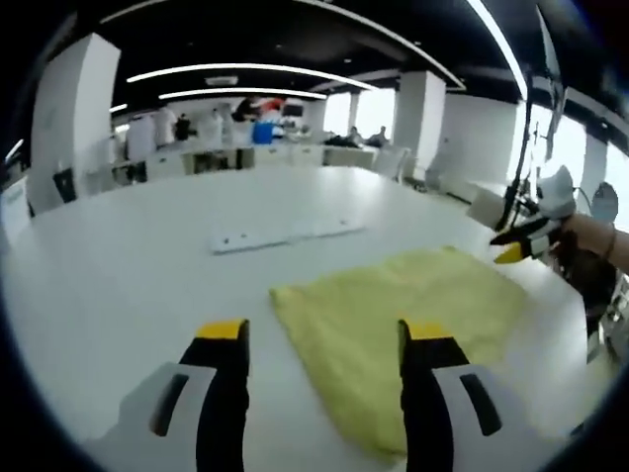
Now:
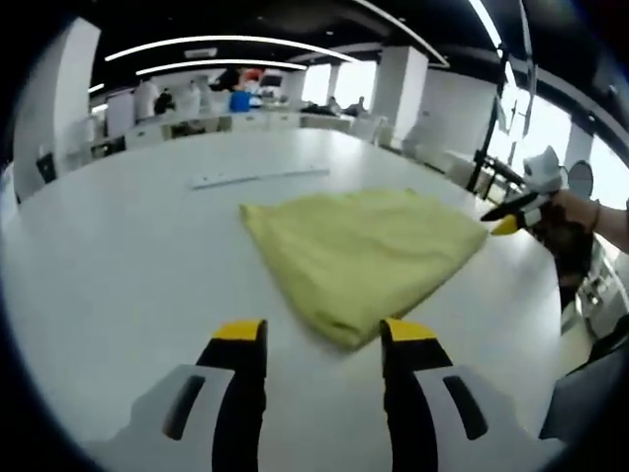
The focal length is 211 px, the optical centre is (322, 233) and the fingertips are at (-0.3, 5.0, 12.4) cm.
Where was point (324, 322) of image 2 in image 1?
[360, 430]
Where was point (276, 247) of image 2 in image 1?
[313, 349]
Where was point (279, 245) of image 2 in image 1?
[317, 345]
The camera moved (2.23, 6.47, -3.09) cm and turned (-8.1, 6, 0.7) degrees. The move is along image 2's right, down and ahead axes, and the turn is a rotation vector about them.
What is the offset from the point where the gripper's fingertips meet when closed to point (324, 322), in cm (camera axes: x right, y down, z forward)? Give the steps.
In image 1: (360, 430)
Lens distortion: too large to triangulate
Depth by eye ≈ 14.4 cm
Right of the camera ≈ 0.2 cm
Down from the camera ≈ 6.5 cm
From the fingertips = (right, down, depth) - fingertips = (0.2, 6.5, 14.4) - (-0.3, 5.0, 12.4) = (0.5, 1.5, 2.0) cm
Between the fingers? no
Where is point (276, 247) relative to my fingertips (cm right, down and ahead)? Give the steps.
In image 1: (313, 349)
Lens distortion: too large to triangulate
Depth by eye ≈ 21.1 cm
Right of the camera = (x - centre x) · depth / focal length = (276 - 322) · 21.1 / 211 = -4.6 cm
Down from the camera = (y - centre y) · depth / focal length = (247 - 233) · 21.1 / 211 = 1.4 cm
From the fingertips = (right, down, depth) - fingertips = (-4.6, 1.4, 21.1) - (-0.3, 5.0, 12.4) = (-4.3, -3.6, 8.7) cm
Between the fingers? no
